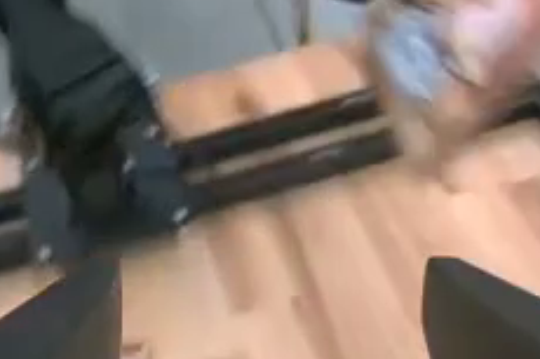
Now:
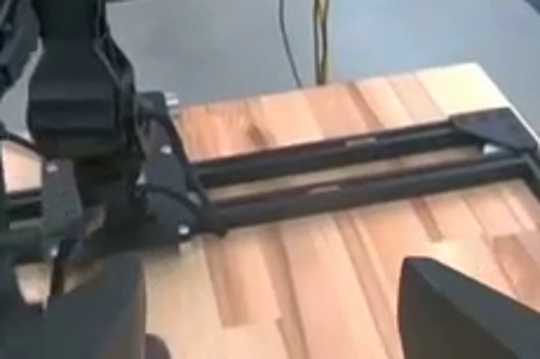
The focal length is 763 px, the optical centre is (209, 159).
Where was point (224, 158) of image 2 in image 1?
[214, 132]
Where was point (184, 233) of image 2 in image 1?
[181, 217]
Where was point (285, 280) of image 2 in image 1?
[295, 254]
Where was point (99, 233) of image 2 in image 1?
[90, 227]
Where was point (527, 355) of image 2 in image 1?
on the gripper
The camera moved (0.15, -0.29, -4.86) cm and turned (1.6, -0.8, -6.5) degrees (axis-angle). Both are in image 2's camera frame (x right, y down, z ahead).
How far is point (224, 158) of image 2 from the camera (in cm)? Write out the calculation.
Same point in image 1: (214, 132)
Lens distortion: small
With the camera's turn undone = (214, 132) rotated by (-1.6, 0.8, 6.5) degrees = (226, 155)
Shift in y = 155 - 158 = -3 px, too small to triangulate
Depth: about 70.7 cm
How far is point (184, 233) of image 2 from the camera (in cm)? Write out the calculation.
Same point in image 1: (181, 217)
Lens distortion: small
With the camera's turn undone = (181, 217) rotated by (-1.6, 0.8, 6.5) degrees = (184, 235)
Shift in y = 235 - 233 = 2 px, too small to triangulate
Depth: about 63.2 cm
